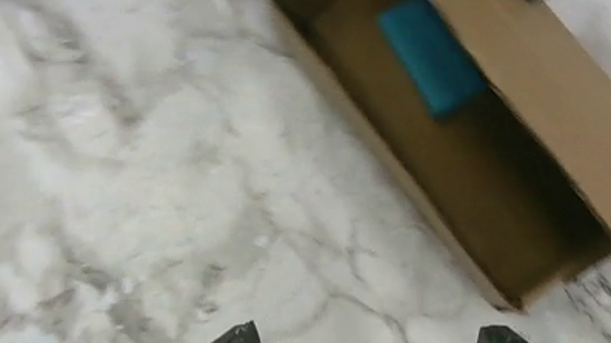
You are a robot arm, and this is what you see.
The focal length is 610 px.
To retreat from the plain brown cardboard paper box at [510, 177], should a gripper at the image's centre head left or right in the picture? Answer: left
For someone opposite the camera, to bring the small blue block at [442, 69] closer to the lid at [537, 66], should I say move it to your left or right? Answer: left
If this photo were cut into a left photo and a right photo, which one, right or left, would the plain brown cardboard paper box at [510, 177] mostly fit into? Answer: right
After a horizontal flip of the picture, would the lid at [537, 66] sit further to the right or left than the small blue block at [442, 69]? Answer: left
